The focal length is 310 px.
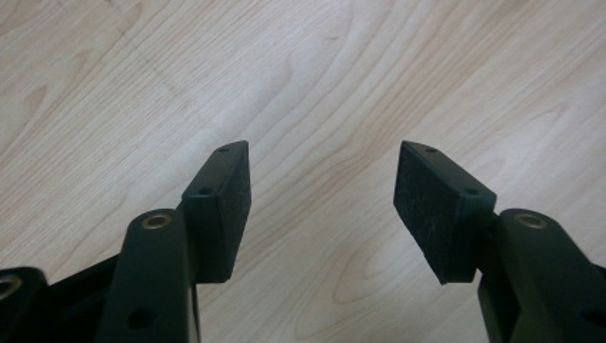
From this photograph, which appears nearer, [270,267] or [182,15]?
[270,267]

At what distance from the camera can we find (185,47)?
20.0 centimetres

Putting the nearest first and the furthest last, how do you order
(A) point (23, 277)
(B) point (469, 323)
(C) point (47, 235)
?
(A) point (23, 277), (B) point (469, 323), (C) point (47, 235)

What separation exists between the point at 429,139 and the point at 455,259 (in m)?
0.114

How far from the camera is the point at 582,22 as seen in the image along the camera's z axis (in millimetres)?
184

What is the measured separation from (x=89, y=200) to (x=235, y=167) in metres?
0.149

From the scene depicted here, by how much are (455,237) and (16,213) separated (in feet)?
0.814

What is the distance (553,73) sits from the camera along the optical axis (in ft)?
0.596

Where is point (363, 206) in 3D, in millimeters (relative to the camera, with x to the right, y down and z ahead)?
(35, 20, 180)

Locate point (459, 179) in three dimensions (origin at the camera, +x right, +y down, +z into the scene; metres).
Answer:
(0.042, 0.002, 0.083)

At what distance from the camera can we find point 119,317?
50mm

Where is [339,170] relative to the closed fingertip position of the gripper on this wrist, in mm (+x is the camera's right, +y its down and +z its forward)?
(11, -3, 72)

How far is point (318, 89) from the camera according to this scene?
0.624 ft

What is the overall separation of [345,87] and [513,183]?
4.40 inches

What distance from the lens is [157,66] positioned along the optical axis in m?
0.200

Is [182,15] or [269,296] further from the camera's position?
[182,15]

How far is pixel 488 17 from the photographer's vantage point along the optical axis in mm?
188

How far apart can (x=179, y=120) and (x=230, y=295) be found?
0.110 metres

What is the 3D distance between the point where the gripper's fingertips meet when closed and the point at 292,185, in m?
0.075

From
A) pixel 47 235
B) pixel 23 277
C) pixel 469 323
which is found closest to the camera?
pixel 23 277

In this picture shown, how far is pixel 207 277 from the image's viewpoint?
8.5cm

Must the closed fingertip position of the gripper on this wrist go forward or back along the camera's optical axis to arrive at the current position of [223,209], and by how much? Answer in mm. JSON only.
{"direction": "back", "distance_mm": 30}

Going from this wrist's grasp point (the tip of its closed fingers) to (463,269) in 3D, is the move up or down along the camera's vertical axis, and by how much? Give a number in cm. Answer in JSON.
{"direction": "down", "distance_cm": 2.4}

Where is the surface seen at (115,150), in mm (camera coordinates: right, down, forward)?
(-119, -13, 195)

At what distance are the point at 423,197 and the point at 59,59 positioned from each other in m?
0.244

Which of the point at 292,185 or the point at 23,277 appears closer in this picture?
the point at 23,277

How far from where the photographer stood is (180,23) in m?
0.202
